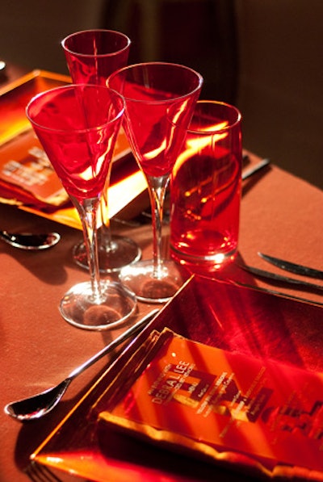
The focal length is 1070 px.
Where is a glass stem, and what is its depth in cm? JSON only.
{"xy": [90, 241], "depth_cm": 89.8}
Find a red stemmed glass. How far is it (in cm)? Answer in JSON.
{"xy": [85, 182], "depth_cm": 84.2}
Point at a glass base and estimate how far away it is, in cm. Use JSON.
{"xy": [95, 308], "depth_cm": 91.6}
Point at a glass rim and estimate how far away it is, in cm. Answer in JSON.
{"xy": [73, 89], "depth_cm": 85.6}
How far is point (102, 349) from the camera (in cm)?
85.5
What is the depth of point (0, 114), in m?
1.221
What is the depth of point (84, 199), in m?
0.864
